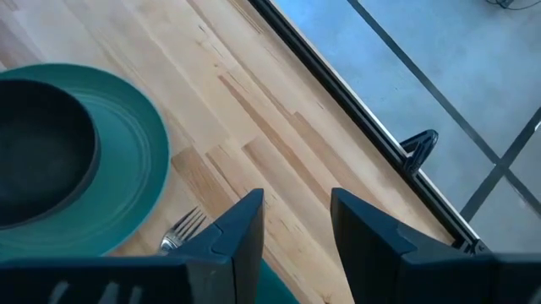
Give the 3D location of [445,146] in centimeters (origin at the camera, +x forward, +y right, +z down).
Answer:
(167.3, 103.8, -3.4)

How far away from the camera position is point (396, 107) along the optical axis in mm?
1672

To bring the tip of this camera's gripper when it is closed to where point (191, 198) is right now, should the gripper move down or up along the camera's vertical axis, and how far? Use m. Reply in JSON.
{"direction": "down", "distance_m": 0.043}

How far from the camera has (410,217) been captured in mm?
441

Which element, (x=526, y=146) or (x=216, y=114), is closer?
(x=216, y=114)

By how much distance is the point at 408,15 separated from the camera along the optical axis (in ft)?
6.505

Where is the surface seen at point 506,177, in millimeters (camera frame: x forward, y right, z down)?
(1715, 1457, 162)

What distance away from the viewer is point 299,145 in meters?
0.432

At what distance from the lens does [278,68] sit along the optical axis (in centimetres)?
46.7

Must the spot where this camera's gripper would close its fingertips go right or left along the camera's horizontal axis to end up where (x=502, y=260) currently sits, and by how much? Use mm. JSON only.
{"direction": "right", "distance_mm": 19}

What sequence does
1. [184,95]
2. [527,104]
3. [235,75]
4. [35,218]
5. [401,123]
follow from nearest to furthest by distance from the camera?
1. [35,218]
2. [184,95]
3. [235,75]
4. [401,123]
5. [527,104]

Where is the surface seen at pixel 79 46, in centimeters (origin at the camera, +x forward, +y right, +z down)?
(39.2, -28.2, -15.3)

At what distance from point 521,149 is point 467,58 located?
736 millimetres

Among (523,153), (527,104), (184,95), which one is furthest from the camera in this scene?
(527,104)

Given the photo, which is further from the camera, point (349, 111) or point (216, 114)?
point (349, 111)

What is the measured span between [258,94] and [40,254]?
0.341 m

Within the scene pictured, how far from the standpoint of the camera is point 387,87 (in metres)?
1.708

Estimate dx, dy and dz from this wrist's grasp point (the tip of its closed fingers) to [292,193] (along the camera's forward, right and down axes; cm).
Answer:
(29.6, 1.4, 4.3)

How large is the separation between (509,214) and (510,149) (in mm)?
459

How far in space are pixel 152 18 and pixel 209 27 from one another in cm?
8.9

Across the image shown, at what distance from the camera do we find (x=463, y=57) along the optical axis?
1995mm

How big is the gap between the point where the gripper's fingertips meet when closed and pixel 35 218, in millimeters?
271

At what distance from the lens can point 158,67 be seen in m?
0.413

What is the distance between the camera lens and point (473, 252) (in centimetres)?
42.9

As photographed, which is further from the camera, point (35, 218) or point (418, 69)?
point (418, 69)

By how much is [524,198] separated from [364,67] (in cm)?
128.5

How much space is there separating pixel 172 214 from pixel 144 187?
5.0cm
